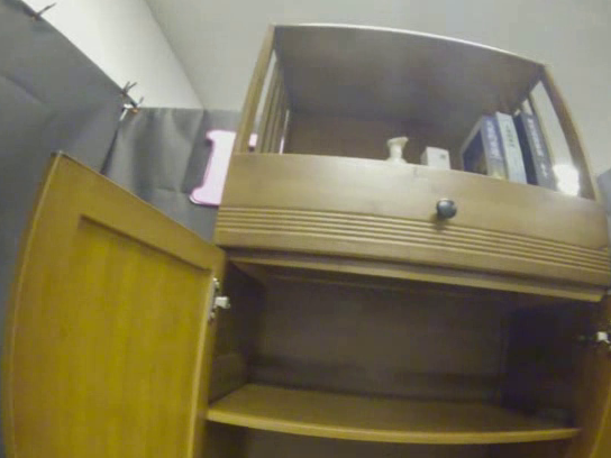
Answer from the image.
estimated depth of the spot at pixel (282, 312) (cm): 75
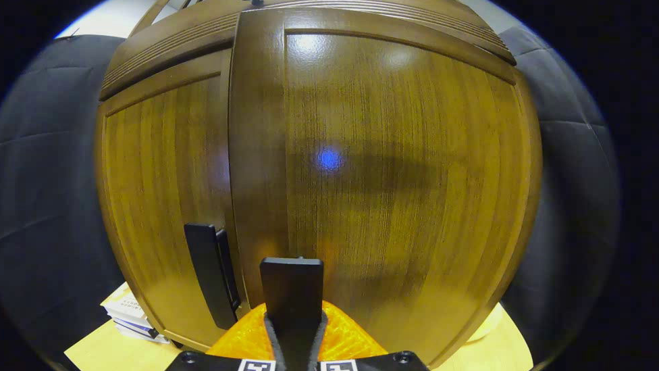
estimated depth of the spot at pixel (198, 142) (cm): 17
